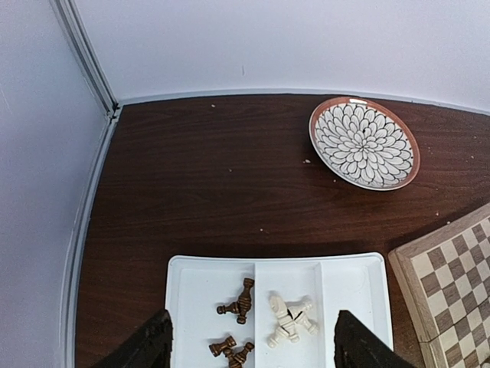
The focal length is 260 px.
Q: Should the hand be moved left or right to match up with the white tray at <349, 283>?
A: Going by the photo, right.
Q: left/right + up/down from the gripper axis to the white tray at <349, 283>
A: Go 127 millimetres to the right and 154 millimetres down.
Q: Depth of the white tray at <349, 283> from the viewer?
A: 314 millimetres from the camera.
